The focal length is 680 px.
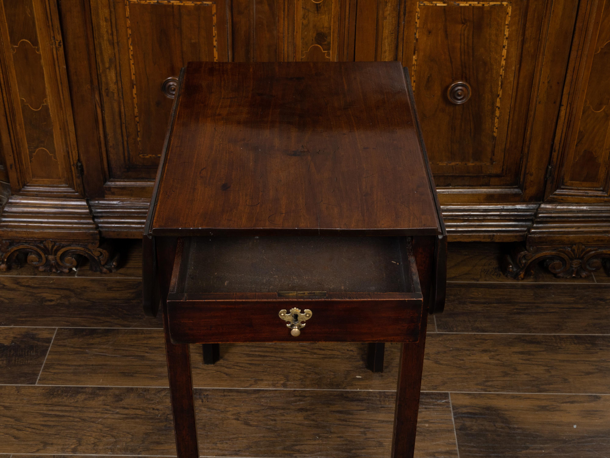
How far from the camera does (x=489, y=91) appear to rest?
2176mm

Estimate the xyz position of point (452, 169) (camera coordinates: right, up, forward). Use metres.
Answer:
(0.50, 0.20, 2.30)

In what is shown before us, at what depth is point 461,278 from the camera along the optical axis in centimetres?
241

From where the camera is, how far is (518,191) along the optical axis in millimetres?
2320

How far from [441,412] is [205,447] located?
640 millimetres

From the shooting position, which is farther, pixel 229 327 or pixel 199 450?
pixel 199 450

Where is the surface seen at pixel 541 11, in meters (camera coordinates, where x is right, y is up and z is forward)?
(0.71, 0.65, 2.05)

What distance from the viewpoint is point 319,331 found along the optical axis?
1.25m

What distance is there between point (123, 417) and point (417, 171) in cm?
104

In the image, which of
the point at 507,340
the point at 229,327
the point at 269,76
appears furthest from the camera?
the point at 507,340

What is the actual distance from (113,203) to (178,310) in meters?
1.24

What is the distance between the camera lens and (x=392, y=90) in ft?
5.51

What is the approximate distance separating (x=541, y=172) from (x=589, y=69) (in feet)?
1.18

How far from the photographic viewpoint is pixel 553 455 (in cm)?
172

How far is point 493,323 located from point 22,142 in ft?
5.43

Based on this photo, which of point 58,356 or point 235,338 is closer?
point 235,338

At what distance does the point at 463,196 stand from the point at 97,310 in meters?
1.29

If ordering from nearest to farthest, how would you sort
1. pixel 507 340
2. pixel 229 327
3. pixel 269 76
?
pixel 229 327, pixel 269 76, pixel 507 340

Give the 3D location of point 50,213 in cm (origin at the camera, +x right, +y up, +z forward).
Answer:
(-87, 5, 233)

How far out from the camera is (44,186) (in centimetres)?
231

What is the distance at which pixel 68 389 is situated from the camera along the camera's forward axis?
1.91 metres

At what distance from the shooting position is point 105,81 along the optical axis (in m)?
2.15

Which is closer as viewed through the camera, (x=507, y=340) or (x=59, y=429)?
(x=59, y=429)
